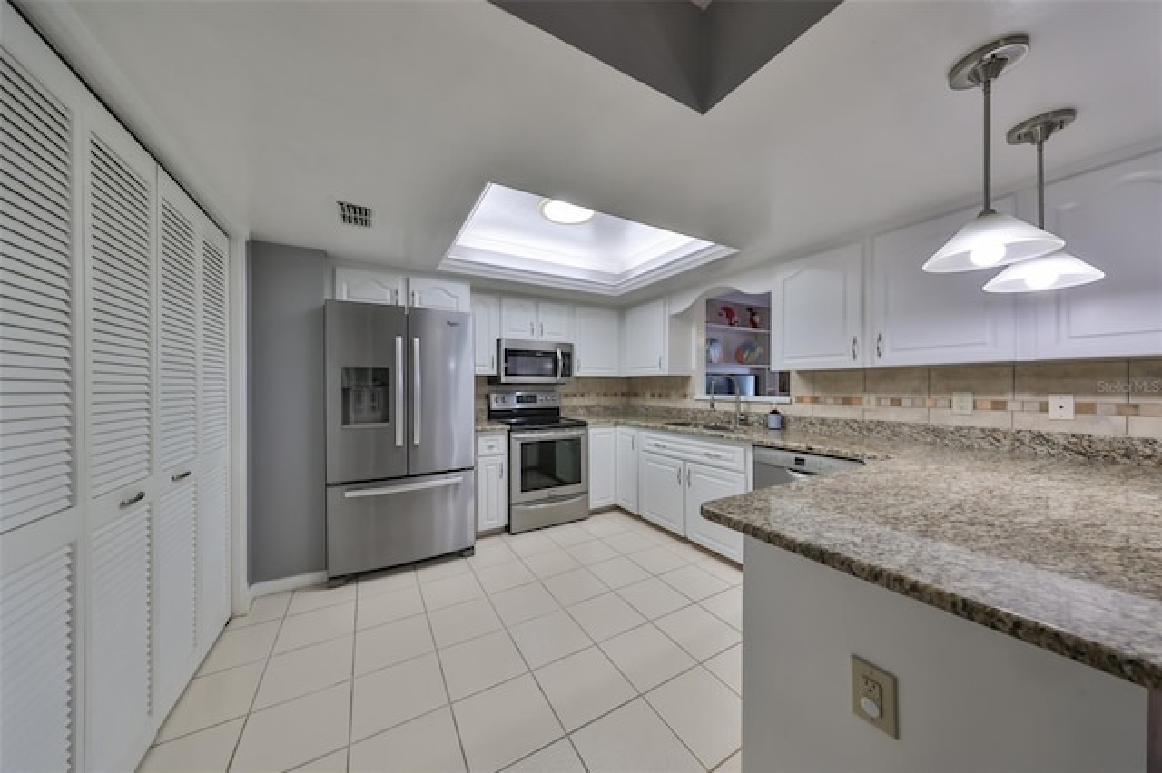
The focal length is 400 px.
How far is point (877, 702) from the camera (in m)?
0.748
